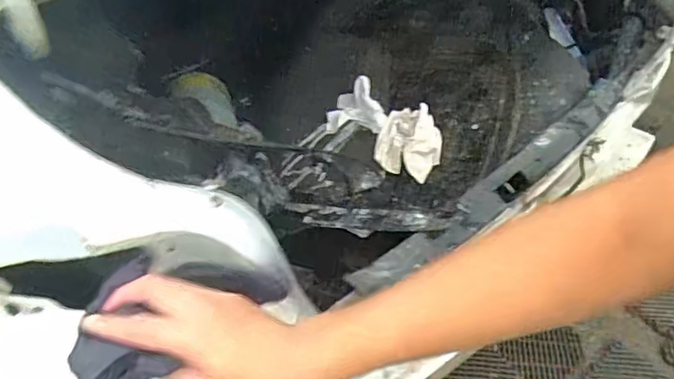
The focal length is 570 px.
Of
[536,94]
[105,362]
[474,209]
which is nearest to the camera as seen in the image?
[105,362]

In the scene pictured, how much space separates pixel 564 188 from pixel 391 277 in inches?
14.65

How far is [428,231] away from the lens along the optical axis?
0.782 metres

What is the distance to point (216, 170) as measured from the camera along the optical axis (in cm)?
85.6

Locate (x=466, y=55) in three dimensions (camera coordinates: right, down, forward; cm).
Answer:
(24.4, -25.3, 105.8)

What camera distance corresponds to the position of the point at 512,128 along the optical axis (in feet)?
3.184

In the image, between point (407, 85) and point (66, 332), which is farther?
point (407, 85)

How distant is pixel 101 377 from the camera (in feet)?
1.296

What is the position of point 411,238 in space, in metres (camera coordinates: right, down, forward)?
(0.102, 0.068, 0.775)

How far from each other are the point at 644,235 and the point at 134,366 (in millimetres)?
345

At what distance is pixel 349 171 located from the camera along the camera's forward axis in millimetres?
1021

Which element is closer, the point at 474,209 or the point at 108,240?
the point at 108,240

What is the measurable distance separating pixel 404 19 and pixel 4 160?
33.37 inches

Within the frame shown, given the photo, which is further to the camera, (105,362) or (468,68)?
(468,68)

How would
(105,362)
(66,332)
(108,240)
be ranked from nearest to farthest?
(105,362) < (108,240) < (66,332)

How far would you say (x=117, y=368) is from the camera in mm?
399

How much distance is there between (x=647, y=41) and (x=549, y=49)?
283 mm

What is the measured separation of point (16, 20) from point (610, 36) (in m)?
1.092

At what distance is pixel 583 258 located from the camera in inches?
13.25

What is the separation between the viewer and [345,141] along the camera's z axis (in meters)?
1.050

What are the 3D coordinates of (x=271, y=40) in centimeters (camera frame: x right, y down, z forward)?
(-13.6, -31.1, 117.6)

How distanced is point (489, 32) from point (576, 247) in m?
0.790

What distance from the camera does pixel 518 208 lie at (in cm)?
85.7
